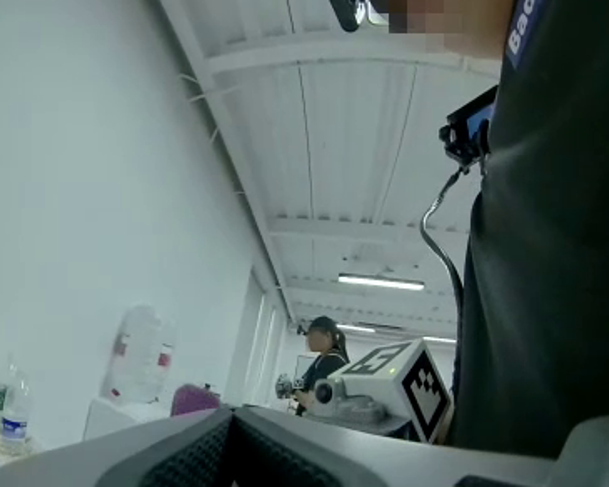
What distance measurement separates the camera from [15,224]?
47.3cm

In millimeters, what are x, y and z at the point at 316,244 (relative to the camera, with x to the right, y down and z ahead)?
(163, 9, 3556)

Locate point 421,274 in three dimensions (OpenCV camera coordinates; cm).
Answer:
(182.6, 43.2, 393.8)

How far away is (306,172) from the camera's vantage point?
8.198ft

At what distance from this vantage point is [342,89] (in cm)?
176.3

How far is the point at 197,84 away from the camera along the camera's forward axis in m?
1.648

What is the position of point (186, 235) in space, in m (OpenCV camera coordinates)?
(-0.791, -0.071, 1.581)

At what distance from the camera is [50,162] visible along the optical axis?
23.78 inches

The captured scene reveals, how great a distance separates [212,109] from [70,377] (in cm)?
186.8

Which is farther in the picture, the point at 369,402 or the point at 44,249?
the point at 44,249

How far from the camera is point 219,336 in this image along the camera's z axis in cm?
216.0

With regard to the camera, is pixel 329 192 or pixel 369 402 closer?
pixel 369 402

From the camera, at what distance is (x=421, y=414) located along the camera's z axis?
15.7cm

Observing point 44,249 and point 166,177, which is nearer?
point 44,249

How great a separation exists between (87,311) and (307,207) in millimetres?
2468

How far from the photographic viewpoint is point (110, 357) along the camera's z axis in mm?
860

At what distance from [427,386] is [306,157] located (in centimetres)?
233.4

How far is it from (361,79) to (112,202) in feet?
5.717

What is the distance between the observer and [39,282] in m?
0.548

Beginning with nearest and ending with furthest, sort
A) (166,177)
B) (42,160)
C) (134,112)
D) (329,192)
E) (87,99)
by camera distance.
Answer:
(42,160) → (87,99) → (134,112) → (166,177) → (329,192)

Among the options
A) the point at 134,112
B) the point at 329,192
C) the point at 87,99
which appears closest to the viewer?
the point at 87,99

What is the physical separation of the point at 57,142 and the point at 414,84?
6.778ft
